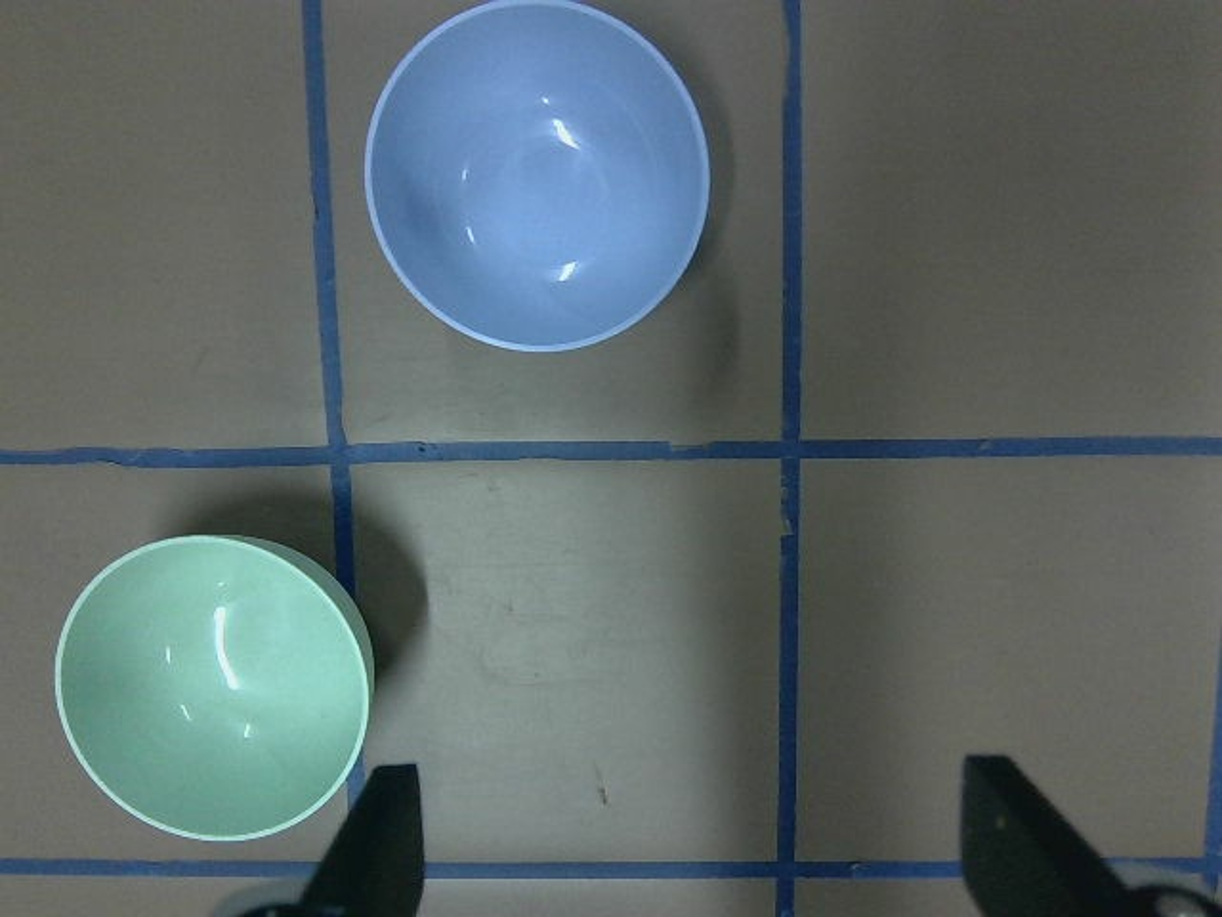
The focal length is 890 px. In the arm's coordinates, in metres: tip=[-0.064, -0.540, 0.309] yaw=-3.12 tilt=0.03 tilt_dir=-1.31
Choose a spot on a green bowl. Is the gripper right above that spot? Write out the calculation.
Green bowl: pixel (214, 660)
Spot straight below the gripper: (648, 520)
Gap right in the image ≈ -0.235 m
Gap up in the image ≈ -0.071 m
Image right, in the arm's axes = (cos(yaw), sin(yaw)) = (cos(-3.12), sin(-3.12)) = (-1.000, -0.022)
Image up, in the arm's axes = (-sin(yaw), cos(yaw)) = (0.022, -1.000)
Move = gap right × image right + gap up × image up = -0.235 × (-1.000, -0.022) + (-0.071) × (0.022, -1.000) = (0.233, 0.076) m
New position = tip + move = (-0.064, -0.540) + (0.233, 0.076) = (0.169, -0.464) m
Distance to move = √(0.233² + 0.076²) = 0.245 m
Lined up (within 0.02 m)? 0.245 ≥ 0.02, so no
